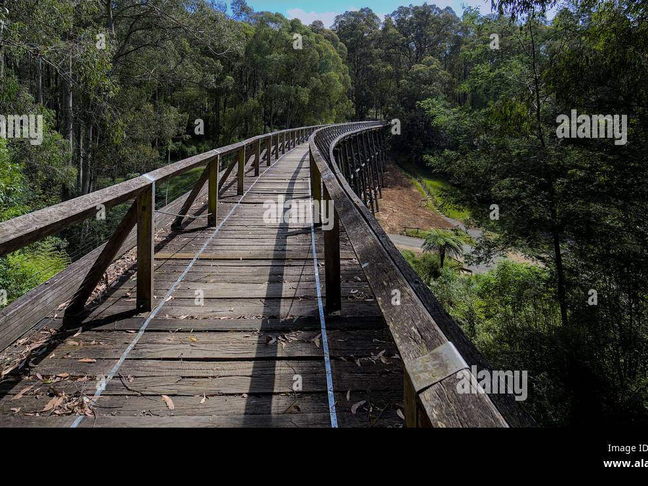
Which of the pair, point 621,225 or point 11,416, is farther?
point 621,225

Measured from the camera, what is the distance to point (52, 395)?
2.00 metres

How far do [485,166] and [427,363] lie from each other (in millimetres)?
11531

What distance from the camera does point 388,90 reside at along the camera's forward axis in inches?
2136

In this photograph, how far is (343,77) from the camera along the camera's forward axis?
44539 millimetres

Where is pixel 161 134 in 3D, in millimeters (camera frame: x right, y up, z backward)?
(-9042, 6011, -23750)

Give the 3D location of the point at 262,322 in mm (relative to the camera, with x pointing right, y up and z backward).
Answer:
(-422, -536, -2925)

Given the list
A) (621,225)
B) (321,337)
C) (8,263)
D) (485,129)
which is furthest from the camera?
(485,129)

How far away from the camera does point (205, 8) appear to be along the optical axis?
19232 millimetres

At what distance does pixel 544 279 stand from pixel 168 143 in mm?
21145

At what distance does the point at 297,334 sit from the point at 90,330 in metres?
1.31

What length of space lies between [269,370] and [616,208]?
7.55 meters

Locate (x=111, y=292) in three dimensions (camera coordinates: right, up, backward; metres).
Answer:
(-1.65, -0.39, -3.29)

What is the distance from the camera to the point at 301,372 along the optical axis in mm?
2313

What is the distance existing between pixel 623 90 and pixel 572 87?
904mm

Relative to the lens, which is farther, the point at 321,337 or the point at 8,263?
the point at 8,263

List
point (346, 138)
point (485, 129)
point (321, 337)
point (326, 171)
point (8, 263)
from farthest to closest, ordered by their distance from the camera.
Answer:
point (346, 138)
point (485, 129)
point (8, 263)
point (326, 171)
point (321, 337)

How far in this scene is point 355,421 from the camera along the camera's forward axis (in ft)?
6.25

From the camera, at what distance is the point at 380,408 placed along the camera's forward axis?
6.54 feet

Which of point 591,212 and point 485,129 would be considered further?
point 485,129

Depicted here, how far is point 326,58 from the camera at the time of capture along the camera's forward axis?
3864cm

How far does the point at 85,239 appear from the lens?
1736 centimetres

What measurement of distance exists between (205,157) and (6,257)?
5520 millimetres
